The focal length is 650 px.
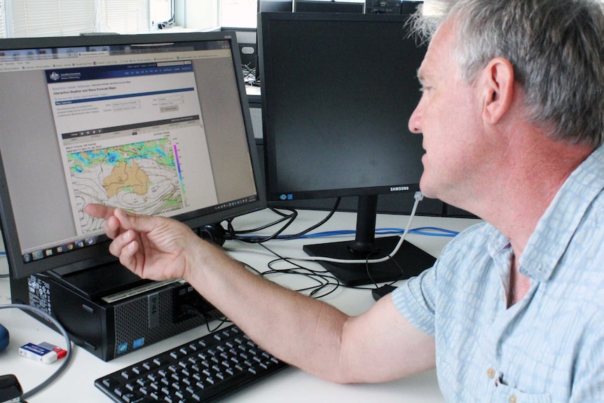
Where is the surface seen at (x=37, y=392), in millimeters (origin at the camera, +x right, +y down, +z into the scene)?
(-393, 285, 964)

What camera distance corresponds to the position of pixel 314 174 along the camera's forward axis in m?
1.43

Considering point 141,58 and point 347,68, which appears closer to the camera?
point 141,58

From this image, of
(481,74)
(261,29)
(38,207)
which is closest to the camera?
(481,74)

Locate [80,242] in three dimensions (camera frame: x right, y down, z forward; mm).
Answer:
(-373, 68, 1091)

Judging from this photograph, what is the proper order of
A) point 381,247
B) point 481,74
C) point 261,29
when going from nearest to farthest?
point 481,74, point 261,29, point 381,247

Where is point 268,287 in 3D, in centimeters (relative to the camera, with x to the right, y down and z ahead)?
(-6, 15, 114)

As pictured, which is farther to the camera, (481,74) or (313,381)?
(313,381)

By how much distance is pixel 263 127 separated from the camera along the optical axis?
55.0 inches

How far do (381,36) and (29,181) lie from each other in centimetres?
80

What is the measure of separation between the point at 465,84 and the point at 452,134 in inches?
2.8

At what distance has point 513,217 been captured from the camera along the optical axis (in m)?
0.91

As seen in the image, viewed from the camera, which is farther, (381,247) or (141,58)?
(381,247)

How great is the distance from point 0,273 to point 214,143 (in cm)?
53

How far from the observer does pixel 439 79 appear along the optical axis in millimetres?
938

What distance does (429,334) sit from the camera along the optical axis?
1064 mm

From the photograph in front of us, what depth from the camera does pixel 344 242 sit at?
161cm

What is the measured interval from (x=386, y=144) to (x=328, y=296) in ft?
1.24

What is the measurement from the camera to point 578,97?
83 centimetres

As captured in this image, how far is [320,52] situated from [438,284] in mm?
599

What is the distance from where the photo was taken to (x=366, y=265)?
1481 mm

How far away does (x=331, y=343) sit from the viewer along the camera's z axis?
1116mm

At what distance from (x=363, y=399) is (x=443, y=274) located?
237 mm
